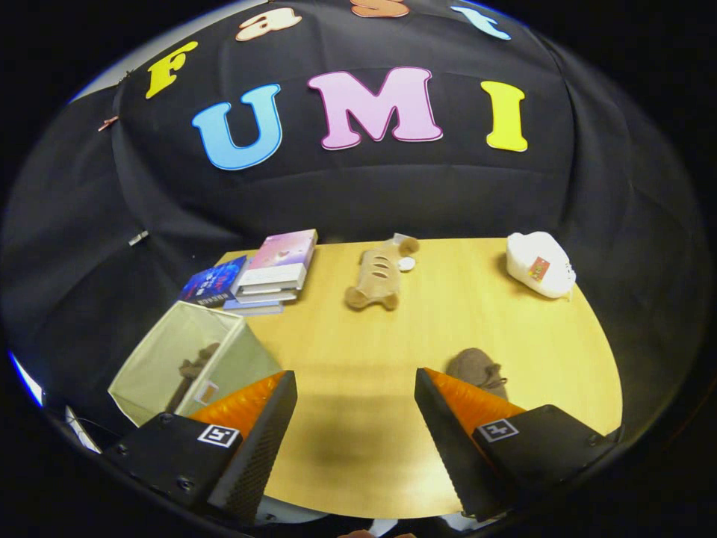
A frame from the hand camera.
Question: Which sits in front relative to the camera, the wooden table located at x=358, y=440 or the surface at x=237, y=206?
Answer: wooden table located at x=358, y=440

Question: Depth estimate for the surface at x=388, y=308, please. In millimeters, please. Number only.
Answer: 498

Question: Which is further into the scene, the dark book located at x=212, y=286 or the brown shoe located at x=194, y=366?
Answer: dark book

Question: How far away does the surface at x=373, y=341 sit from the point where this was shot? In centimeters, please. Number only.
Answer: 44.1

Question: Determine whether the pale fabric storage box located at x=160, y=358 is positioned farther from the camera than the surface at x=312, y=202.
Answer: no

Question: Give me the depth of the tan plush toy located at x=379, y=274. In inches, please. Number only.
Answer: 20.3

